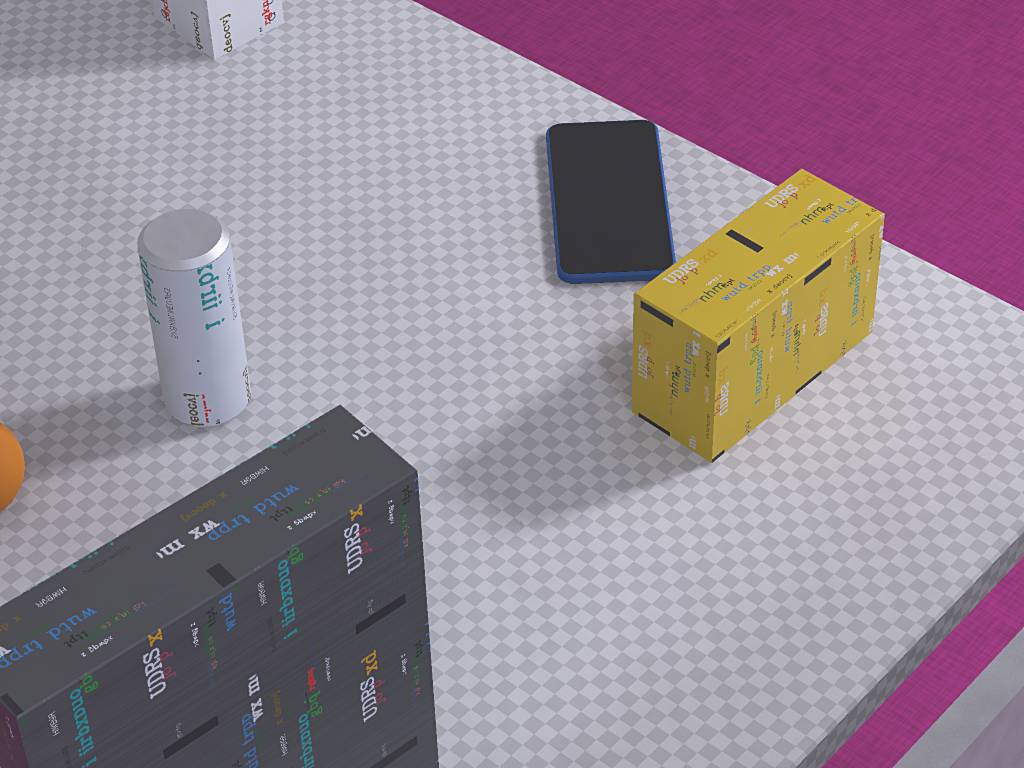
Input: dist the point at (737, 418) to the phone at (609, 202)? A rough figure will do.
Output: Somewhere around 0.2 m.
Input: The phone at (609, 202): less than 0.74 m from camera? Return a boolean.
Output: false
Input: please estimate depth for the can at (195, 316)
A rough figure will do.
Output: 1.4 m from the camera.
